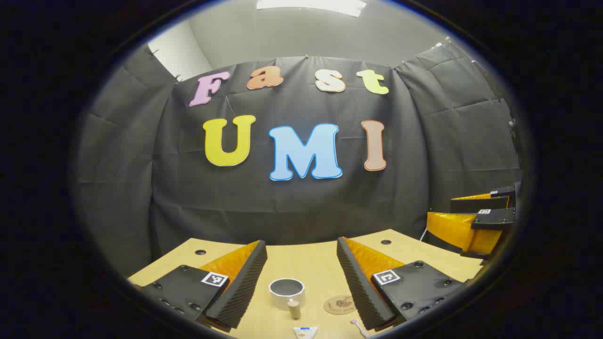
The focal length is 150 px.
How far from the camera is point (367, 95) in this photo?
0.767 m

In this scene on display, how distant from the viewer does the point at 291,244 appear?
720mm

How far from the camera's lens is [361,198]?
0.745m

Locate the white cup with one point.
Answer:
[287, 292]

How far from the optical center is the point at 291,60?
0.763 metres

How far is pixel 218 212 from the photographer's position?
710mm

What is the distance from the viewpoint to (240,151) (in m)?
0.721

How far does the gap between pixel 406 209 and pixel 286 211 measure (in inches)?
28.23

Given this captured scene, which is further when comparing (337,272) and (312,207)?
(312,207)

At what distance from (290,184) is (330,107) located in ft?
1.739

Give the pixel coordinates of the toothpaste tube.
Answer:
(305, 332)

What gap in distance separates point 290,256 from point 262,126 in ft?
2.362

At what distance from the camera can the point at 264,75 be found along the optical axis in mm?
746

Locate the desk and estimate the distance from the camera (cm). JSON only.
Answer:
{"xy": [306, 263], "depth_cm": 47.9}

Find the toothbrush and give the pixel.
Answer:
(361,328)

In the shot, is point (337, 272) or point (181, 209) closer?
point (337, 272)

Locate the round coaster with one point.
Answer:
(340,304)

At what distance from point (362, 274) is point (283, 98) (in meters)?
0.886

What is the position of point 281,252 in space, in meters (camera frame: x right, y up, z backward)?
(-0.088, -0.394, -0.579)

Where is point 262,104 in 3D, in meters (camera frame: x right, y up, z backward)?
(-0.220, 0.441, -0.742)

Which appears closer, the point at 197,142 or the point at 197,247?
the point at 197,247

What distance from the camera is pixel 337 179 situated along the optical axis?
743mm
